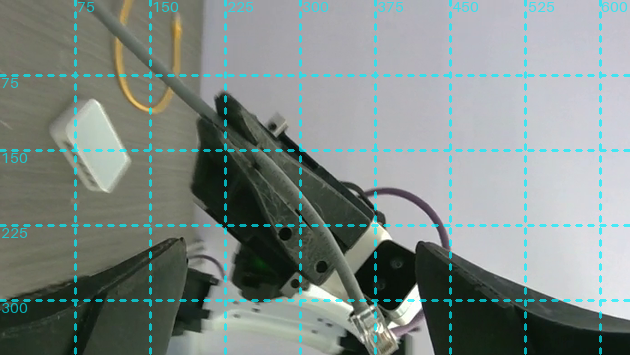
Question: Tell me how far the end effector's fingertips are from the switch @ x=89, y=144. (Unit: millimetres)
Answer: About 425 millimetres

